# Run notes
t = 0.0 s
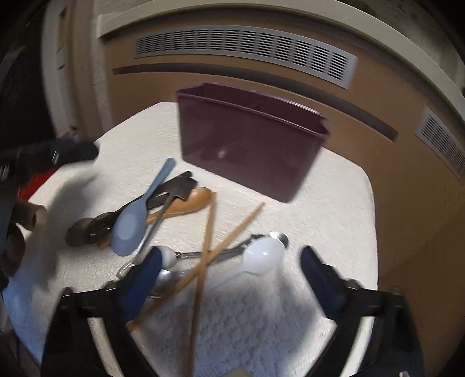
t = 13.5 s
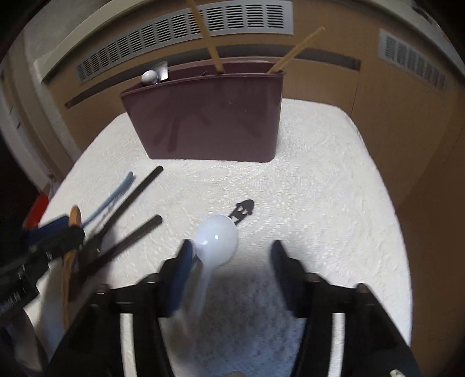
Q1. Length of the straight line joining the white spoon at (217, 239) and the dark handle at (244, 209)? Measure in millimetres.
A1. About 41 millimeters

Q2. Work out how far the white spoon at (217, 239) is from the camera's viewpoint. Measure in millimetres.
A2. About 136 millimeters

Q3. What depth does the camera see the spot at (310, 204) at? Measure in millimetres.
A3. About 158 millimeters

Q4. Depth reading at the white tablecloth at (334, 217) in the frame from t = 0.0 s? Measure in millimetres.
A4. About 212 millimeters

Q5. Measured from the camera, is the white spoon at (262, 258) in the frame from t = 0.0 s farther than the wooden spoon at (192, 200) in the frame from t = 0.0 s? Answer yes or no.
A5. No

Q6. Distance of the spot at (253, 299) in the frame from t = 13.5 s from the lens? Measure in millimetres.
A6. About 114 millimeters

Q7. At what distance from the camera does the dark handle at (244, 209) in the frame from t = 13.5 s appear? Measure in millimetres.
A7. About 162 millimeters

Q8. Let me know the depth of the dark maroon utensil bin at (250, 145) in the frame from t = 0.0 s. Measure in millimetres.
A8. About 188 millimeters

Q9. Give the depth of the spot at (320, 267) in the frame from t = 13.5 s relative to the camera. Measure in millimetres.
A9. About 121 millimeters

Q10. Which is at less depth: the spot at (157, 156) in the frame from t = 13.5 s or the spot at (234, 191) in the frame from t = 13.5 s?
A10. The spot at (234, 191) in the frame from t = 13.5 s

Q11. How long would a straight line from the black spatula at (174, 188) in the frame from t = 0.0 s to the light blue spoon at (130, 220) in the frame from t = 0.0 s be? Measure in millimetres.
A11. About 66 millimeters

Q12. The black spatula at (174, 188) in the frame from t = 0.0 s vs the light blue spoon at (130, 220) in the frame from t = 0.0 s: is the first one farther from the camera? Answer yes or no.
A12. Yes

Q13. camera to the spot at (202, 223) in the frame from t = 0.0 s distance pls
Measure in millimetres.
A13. About 189 millimeters

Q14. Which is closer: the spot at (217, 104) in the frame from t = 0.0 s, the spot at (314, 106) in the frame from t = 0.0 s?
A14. The spot at (217, 104) in the frame from t = 0.0 s

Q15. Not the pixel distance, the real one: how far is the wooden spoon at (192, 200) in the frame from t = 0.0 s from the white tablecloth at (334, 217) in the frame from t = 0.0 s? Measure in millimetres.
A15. About 185 millimeters

